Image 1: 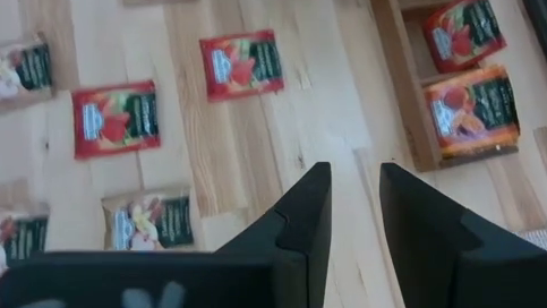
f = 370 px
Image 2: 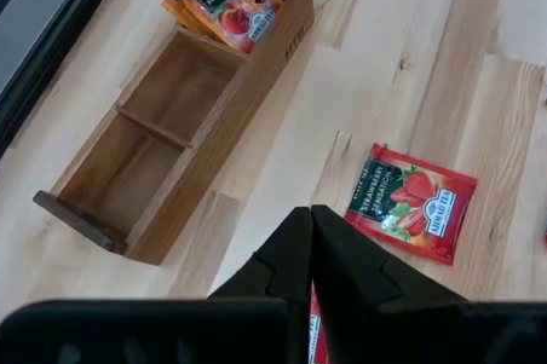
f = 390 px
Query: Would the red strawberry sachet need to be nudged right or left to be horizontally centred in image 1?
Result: right
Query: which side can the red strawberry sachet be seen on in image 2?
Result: right
